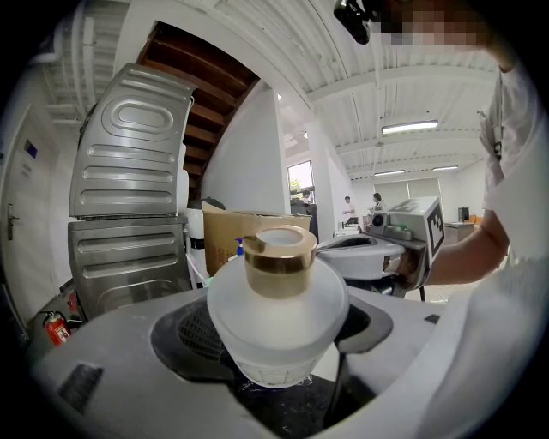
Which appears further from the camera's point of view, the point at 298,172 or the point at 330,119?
the point at 298,172

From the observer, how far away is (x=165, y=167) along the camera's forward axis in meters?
0.463

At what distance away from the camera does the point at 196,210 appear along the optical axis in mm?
1184

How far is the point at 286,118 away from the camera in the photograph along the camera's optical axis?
2060mm

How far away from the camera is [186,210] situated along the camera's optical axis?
3.703ft

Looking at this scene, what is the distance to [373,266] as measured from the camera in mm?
104

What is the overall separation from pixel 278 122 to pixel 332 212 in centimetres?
129.1

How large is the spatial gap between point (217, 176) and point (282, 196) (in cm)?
119.0

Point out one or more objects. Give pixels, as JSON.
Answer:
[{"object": "bottle", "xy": [279, 313]}, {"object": "gold cap", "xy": [279, 262]}]

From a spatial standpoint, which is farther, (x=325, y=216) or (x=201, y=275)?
(x=325, y=216)

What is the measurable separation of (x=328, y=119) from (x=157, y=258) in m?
3.104

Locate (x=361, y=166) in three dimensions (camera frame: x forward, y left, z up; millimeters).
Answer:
(4119, -3242, 1963)

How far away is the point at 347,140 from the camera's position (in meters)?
2.716

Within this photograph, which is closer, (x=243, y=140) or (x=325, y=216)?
(x=243, y=140)

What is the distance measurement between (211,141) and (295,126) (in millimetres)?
1704

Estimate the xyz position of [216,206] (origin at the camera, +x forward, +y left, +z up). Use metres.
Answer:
(1.367, 0.651, 0.144)

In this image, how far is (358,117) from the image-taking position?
1863 mm

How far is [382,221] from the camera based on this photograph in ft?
0.486
